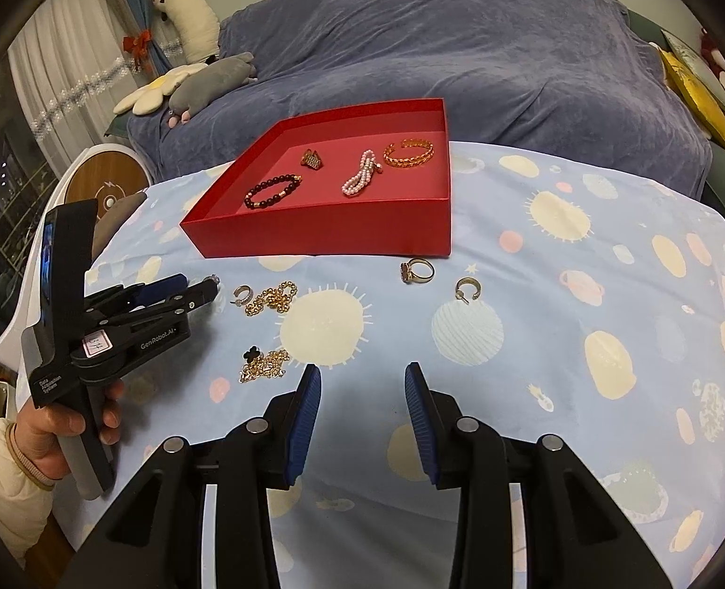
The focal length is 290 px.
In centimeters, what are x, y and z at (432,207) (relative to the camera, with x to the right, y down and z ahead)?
(4.3, -5.3, 16.9)

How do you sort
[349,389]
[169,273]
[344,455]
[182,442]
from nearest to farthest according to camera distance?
[182,442], [344,455], [349,389], [169,273]

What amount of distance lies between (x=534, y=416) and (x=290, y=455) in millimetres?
131

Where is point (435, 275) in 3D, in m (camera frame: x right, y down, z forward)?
(0.052, -0.013, 0.200)

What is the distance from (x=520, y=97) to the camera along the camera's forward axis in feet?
1.696

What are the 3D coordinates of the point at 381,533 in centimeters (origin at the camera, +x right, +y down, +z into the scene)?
(1.0, 12.1, 10.9)

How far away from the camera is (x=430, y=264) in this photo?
205 mm

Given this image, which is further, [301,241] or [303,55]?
[303,55]

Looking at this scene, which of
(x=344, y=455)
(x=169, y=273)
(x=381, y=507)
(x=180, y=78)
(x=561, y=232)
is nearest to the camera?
(x=381, y=507)

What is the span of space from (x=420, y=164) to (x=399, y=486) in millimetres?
293

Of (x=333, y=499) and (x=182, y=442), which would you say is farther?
(x=333, y=499)

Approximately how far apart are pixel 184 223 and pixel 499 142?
714mm

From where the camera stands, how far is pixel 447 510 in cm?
11.1

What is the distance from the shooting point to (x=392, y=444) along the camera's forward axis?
139mm

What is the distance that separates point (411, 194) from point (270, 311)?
0.532 ft

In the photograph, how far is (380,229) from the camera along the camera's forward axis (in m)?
0.193

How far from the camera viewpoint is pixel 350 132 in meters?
0.360

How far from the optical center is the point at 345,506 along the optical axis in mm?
121

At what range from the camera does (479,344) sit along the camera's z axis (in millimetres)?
164

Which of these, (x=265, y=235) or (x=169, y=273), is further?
(x=169, y=273)

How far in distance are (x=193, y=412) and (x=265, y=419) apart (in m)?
0.134

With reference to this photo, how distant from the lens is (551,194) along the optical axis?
23.0cm

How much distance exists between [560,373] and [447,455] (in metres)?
0.117
